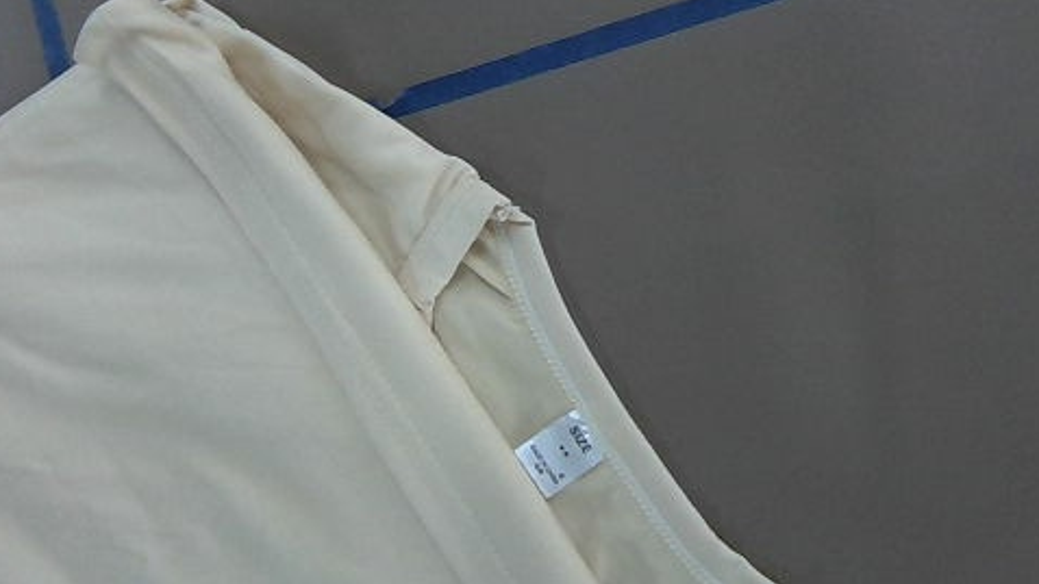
> Checking: how far is the small white neck label at (564, 452) from my camera right now? Roughly is fine.
35 centimetres.
